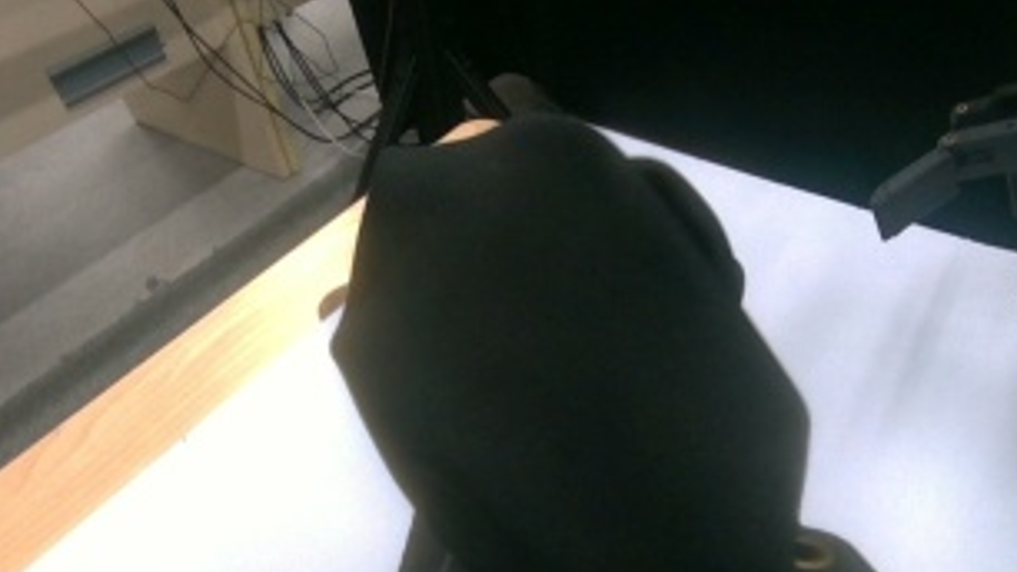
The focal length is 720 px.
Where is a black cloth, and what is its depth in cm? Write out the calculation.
Location: (579, 404)
Edge pixels: (440, 541), (779, 371)
Apparent size = sqrt((779 - 440)^2 + (541 - 371)^2) = 379 px
Real size: about 3.9 cm
Distance from the camera = focal length * real size / apparent size = 720 * 3.9 / 379 = 7.4 cm
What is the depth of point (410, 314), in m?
0.075
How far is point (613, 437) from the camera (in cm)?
6.8
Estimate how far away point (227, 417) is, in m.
0.417
